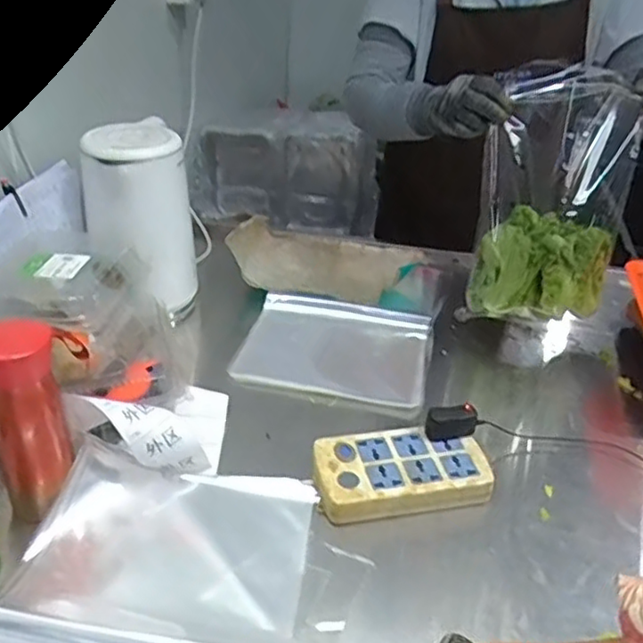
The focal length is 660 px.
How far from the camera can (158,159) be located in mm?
830

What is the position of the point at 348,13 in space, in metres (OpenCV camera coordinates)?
(0.064, -0.729, 1.552)

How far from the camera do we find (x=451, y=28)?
3.498 ft

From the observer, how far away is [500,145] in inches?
33.42

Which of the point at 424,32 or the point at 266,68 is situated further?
the point at 266,68

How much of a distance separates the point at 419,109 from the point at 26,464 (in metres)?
0.670

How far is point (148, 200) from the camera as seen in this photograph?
84.9cm

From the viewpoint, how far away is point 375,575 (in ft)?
2.002

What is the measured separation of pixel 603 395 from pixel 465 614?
15.91 inches

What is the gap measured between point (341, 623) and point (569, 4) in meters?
0.932

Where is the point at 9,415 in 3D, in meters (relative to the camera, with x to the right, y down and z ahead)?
(-0.275, 0.083, 0.576)

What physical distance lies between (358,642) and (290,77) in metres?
1.624

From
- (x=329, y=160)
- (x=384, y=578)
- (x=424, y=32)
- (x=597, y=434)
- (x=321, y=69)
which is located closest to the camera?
(x=384, y=578)

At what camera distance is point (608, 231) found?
2.828 feet

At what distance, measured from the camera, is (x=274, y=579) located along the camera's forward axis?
597mm

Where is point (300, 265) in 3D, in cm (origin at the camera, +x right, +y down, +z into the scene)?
(-3.5, -9.4, 110.8)

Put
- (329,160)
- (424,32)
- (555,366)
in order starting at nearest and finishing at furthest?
(555,366) → (424,32) → (329,160)

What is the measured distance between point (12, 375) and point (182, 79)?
2.704ft

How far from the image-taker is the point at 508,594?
0.602 meters

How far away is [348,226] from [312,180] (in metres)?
0.128

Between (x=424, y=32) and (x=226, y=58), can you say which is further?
(x=226, y=58)

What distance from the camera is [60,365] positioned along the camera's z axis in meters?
0.657

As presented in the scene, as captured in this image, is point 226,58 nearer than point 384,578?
No
